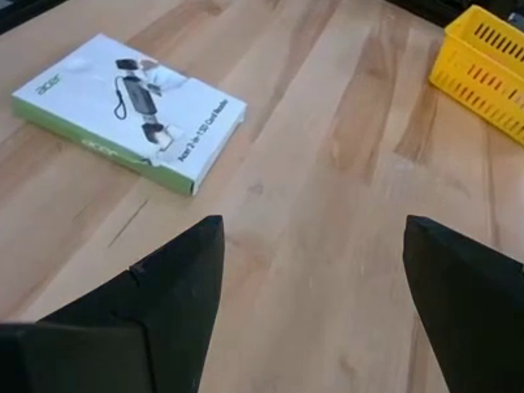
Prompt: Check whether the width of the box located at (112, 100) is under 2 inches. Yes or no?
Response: No.

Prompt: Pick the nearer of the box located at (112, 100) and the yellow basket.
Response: The box.

